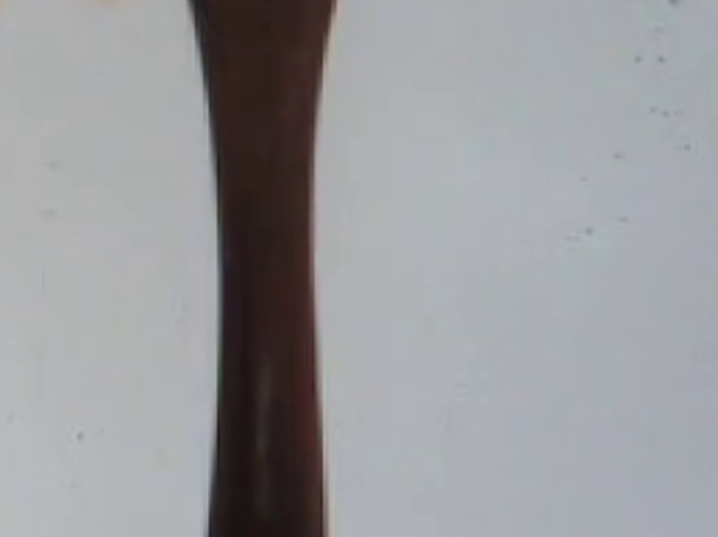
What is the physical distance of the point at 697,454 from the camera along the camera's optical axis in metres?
0.542

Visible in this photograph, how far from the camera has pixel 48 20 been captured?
54.5cm

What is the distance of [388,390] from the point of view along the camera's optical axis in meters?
0.556

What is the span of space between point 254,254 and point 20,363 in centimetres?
49.1

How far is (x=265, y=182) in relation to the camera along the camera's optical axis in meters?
0.111

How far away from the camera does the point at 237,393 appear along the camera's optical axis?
108 millimetres

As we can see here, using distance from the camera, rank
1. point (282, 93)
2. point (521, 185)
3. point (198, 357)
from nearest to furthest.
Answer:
point (282, 93) < point (521, 185) < point (198, 357)

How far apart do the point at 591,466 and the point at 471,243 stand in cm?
10.1

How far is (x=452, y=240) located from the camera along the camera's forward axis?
0.539m

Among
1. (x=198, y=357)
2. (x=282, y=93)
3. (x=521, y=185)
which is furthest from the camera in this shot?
(x=198, y=357)

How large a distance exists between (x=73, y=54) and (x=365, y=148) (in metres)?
0.124

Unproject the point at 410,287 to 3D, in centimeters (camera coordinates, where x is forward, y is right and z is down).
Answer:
(54.5, 2.0, 0.8)

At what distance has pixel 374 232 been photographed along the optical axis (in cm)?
54.3

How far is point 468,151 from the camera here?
53.0cm

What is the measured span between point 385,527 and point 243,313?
471 millimetres

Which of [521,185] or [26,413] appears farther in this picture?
[26,413]

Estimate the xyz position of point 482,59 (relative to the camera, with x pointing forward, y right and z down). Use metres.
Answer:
(0.522, 0.046, -0.078)

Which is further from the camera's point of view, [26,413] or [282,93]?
[26,413]

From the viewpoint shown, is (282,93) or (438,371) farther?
(438,371)

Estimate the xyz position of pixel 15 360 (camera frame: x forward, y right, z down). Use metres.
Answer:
(0.580, -0.147, 0.039)

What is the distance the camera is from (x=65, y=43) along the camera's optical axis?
54.6 centimetres

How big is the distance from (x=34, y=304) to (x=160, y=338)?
5.6cm

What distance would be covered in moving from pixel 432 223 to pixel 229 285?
0.429 m
